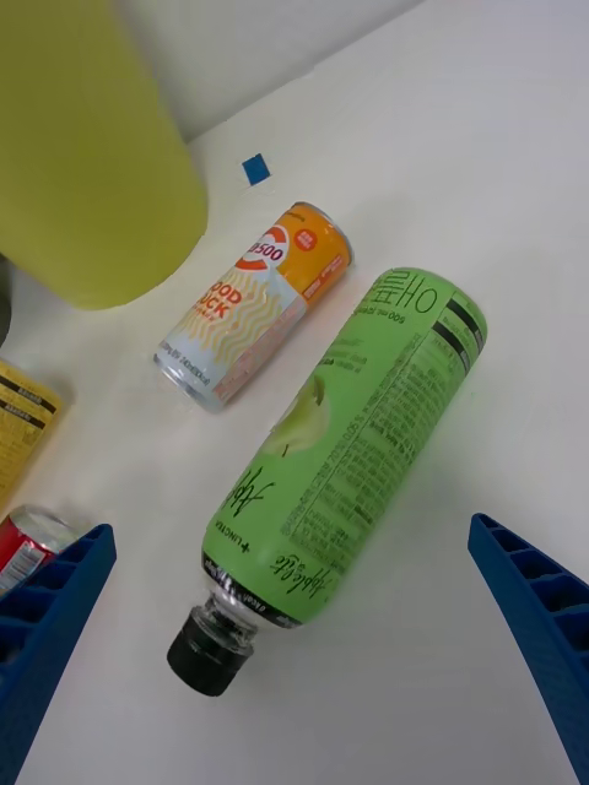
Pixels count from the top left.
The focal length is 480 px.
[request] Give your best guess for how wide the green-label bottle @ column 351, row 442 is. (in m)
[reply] Width-wise, the green-label bottle @ column 351, row 442 comes in at 0.061 m.
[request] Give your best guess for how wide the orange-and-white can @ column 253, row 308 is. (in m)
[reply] Width-wise, the orange-and-white can @ column 253, row 308 comes in at 0.052 m.
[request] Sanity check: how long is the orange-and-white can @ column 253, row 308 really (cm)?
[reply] At full length, the orange-and-white can @ column 253, row 308 measures close to 13.0 cm.
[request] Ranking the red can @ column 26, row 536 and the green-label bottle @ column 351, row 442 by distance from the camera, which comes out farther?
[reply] In terms of distance to the camera, between the red can @ column 26, row 536 and the green-label bottle @ column 351, row 442 the larger belongs to the red can.
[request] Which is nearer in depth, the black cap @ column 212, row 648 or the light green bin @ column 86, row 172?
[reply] Of the light green bin @ column 86, row 172 and the black cap @ column 212, row 648, the one nearer the lens is the black cap.
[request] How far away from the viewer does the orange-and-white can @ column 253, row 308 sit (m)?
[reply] The distance from the camera to the orange-and-white can @ column 253, row 308 is 0.276 m.
